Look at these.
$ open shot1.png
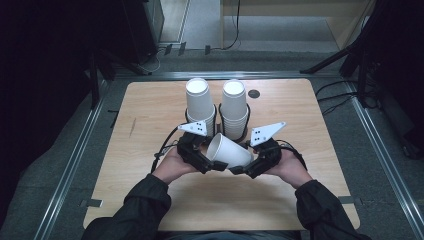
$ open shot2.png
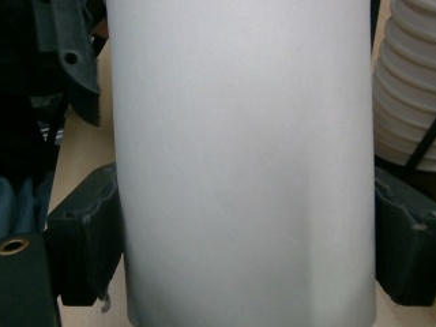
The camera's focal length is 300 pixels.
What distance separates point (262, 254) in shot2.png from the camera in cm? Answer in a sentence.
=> In camera coordinates, point (262, 254) in shot2.png has a depth of 6.1 centimetres.
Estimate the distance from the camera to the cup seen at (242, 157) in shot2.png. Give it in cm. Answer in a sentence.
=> The cup seen at (242, 157) in shot2.png appears at a camera distance of 6.0 centimetres.
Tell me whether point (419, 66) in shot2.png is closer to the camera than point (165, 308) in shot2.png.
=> no
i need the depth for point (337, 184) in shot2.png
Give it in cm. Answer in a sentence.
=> The camera sees point (337, 184) in shot2.png at a depth of 6.4 centimetres.
